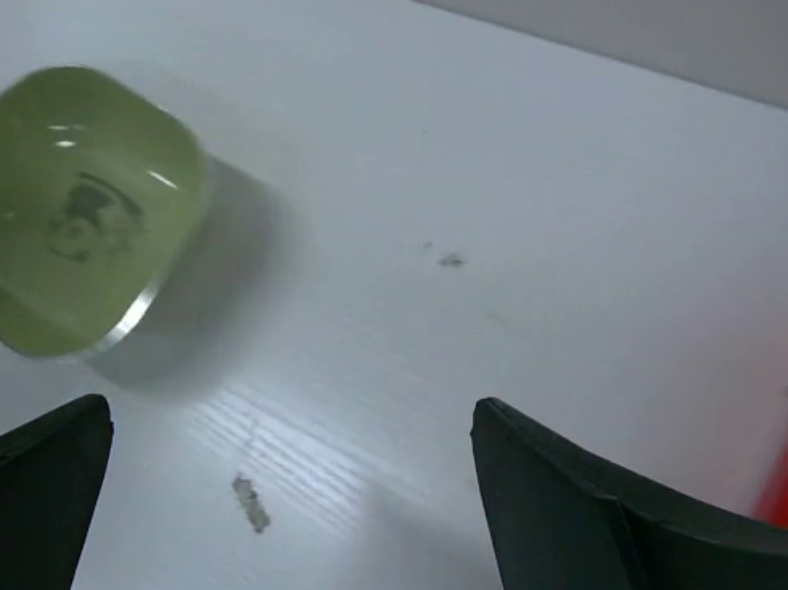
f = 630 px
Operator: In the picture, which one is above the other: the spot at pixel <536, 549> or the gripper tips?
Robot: The gripper tips.
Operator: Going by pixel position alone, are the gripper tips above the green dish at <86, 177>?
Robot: No.
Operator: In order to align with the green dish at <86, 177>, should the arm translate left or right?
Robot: Left.
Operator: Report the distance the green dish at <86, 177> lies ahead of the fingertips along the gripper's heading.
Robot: 8.5 in.
